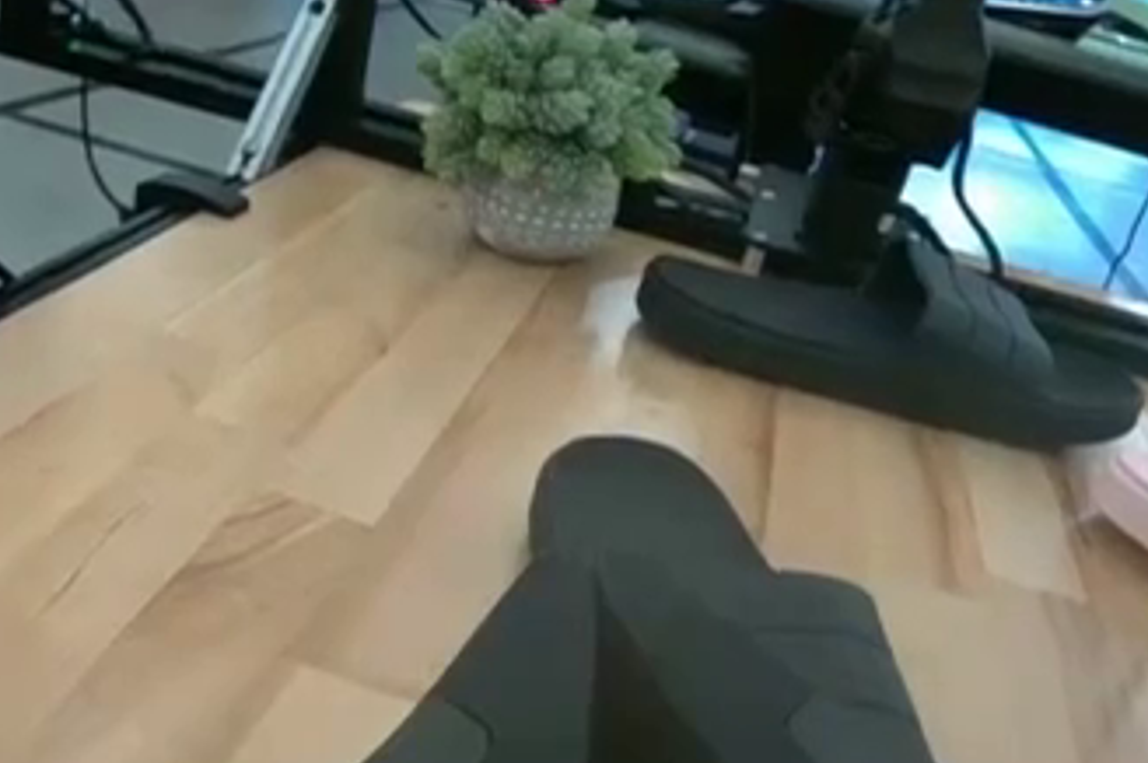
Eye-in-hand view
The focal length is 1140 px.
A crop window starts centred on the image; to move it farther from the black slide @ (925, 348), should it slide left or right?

left

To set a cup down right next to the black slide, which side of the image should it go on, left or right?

right

